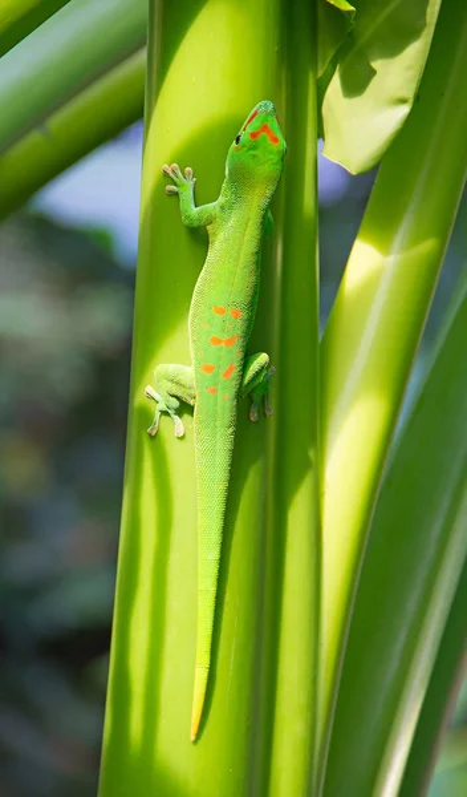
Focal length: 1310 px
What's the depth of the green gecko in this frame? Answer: I'd say 44 centimetres.
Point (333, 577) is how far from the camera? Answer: Somewhere near 39 centimetres.
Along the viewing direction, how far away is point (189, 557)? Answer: Estimated at 37 centimetres.
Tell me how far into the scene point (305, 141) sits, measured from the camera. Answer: Approximately 39 centimetres.
